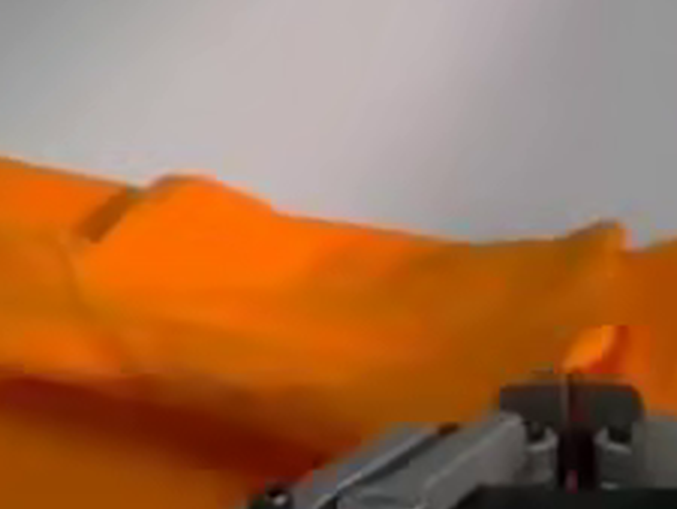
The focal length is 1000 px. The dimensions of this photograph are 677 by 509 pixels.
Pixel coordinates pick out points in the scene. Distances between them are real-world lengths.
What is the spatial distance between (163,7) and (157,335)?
198 mm

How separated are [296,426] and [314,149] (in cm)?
12.2

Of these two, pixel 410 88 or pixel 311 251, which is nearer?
pixel 311 251

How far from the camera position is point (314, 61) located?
1.361 ft

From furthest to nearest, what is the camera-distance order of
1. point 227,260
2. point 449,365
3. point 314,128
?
point 314,128, point 227,260, point 449,365

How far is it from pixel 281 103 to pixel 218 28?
0.061m

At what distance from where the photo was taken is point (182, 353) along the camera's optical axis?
0.292m

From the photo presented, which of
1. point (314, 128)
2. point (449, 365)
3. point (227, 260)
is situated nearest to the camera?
point (449, 365)

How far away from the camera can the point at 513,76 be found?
0.404 metres

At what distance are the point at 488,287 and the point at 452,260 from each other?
2.1 cm

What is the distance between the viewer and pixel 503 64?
412 mm

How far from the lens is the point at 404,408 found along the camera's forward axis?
0.908 ft

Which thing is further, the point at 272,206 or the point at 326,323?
the point at 272,206

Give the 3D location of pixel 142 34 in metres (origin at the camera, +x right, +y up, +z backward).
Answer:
(-0.080, 0.092, -0.430)

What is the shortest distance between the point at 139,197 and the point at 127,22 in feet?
0.418

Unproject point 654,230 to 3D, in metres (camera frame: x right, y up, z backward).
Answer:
(0.111, 0.008, -0.337)

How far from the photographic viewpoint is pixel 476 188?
356 millimetres

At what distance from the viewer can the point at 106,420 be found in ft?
0.952

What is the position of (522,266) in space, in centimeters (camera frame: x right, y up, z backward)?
(5.5, -0.4, -29.5)

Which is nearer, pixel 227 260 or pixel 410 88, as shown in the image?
pixel 227 260

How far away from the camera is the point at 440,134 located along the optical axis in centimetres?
37.8

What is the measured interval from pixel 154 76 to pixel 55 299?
12.9 centimetres

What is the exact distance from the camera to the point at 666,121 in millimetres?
382
